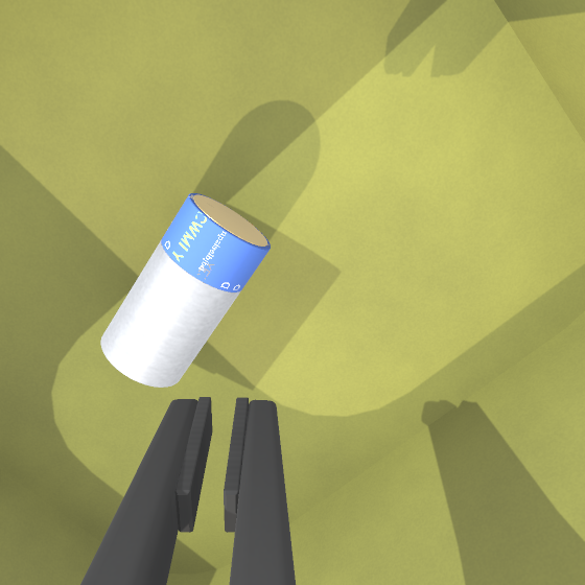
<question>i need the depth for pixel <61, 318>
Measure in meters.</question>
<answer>0.157 m.</answer>
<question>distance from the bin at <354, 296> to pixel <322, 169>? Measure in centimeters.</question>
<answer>4.1 cm.</answer>
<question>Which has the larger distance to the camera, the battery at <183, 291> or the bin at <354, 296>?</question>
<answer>The bin.</answer>
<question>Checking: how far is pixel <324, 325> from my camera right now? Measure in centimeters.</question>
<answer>16.0 cm.</answer>
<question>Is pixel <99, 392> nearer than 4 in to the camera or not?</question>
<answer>No.</answer>
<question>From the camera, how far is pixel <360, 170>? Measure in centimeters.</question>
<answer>14.4 cm.</answer>
